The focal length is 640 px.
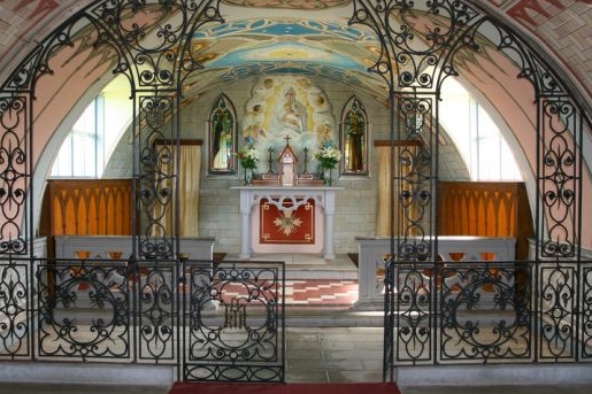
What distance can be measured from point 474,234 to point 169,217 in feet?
20.4

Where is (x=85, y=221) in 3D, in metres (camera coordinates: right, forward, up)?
(-3.27, 9.95, -0.37)

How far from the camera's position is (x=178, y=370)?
575 centimetres

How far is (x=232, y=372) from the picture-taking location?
6022mm

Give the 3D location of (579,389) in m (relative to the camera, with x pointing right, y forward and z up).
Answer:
(2.48, 5.68, -1.69)

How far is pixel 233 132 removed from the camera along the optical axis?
45.2 feet

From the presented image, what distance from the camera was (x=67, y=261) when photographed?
5731 millimetres

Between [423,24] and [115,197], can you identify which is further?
[115,197]

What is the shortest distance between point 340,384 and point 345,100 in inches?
349

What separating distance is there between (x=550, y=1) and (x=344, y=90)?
9.00m

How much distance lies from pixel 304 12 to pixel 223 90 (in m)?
6.17

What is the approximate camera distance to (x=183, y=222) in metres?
13.5

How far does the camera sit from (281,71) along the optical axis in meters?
13.2

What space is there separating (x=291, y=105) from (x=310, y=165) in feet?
4.54

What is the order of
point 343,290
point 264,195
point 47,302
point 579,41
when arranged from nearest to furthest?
1. point 579,41
2. point 47,302
3. point 343,290
4. point 264,195

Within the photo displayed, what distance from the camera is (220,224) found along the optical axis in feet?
46.4

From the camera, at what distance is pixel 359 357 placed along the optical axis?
6577mm

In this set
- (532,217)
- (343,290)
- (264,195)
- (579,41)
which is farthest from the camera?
(264,195)

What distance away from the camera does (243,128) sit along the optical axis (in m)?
13.7

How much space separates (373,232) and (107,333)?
29.6ft

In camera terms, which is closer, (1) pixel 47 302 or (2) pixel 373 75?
(1) pixel 47 302

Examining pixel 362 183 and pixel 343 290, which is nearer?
pixel 343 290

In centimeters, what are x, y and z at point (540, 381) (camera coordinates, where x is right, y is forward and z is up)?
(219, 581, -166)
